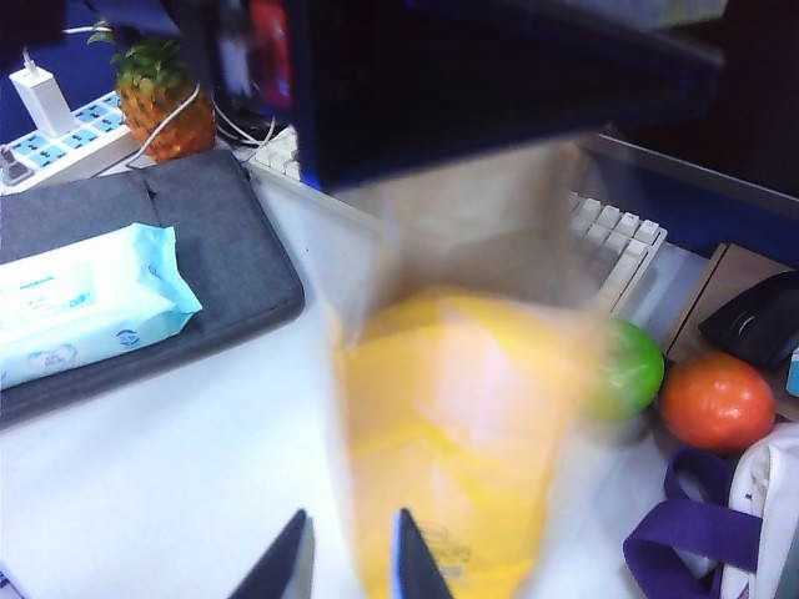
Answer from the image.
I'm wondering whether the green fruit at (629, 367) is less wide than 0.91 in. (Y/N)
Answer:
N
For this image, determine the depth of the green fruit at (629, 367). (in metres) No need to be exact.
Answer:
0.43
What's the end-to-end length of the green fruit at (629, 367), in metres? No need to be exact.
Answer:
0.07
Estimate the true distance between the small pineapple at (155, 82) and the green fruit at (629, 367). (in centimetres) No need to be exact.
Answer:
56
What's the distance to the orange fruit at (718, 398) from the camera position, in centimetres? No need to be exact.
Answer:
40
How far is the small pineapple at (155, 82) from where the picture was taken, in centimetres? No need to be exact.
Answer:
62
